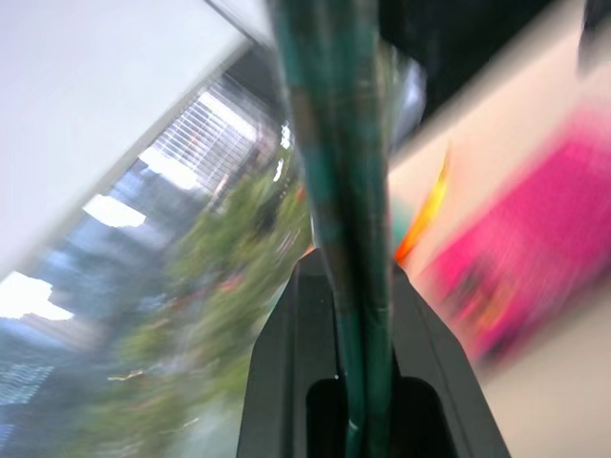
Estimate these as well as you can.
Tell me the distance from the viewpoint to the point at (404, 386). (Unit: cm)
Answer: I'd say 6.0 centimetres.
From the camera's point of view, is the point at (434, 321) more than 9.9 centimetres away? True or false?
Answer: false
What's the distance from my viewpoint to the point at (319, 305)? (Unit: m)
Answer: 0.068 metres or so.
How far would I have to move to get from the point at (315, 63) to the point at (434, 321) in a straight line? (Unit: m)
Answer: About 0.056 metres apart.
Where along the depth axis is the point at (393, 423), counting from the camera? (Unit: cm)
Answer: Around 6.3 centimetres.
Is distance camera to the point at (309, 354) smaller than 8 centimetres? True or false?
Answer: true
